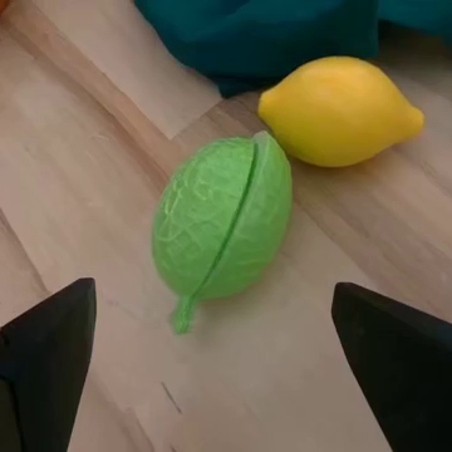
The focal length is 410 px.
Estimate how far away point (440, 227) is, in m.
0.166
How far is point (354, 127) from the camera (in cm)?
15.7
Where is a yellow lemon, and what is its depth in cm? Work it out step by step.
Location: (340, 112)
Edges: (306, 64), (369, 157)
Apparent span = sqrt((369 - 306)**2 + (157 - 64)**2) = 112 px
Physical span ~ 4.6 cm
Distance from the camera = focal length * physical span / apparent span = 410 * 4.6 / 112 = 16.8 cm
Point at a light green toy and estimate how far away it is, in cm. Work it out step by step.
Location: (222, 225)
Edges: (155, 268), (290, 169)
Apparent span = sqrt((290 - 155)**2 + (268 - 169)**2) = 167 px
Physical span ~ 6.3 cm
Distance from the camera = focal length * physical span / apparent span = 410 * 6.3 / 167 = 15.5 cm
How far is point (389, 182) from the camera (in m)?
0.176
